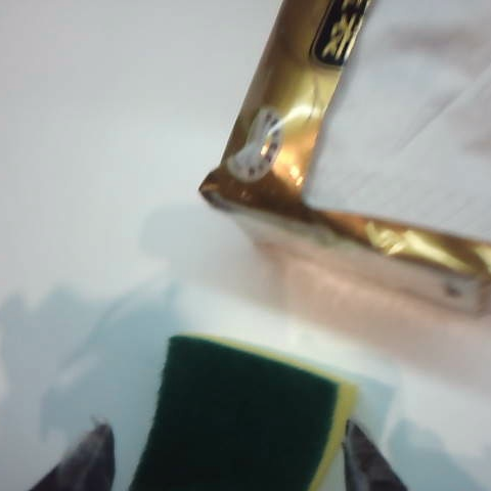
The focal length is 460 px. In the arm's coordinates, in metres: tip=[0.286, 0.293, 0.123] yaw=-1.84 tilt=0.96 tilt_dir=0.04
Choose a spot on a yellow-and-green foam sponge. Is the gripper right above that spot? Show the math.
Yellow-and-green foam sponge: at (243, 419)
Spot straight below the gripper: (323, 421)
Offset right in the picture ≈ -0.029 m
Offset up in the picture ≈ -0.001 m
Picture right, in the arm's axes = (cos(yaw), sin(yaw)) = (cos(-1.84), sin(-1.84)) = (-0.266, -0.964)
Picture up, in the arm's axes = (-sin(yaw), cos(yaw)) = (0.964, -0.266)
Move = offset right * picture right + offset up * picture up = -0.029 * (-0.266, -0.964) + (-0.001) * (0.964, -0.266) = (0.007, 0.028) m
Goal = tip + move = (0.286, 0.293) + (0.007, 0.028) = (0.293, 0.321) m
Length of the move = sqrt(0.007^2 + 0.028^2) = 0.029 m
Lined up (within 0.02 m)? 0.029 >= 0.02, so no
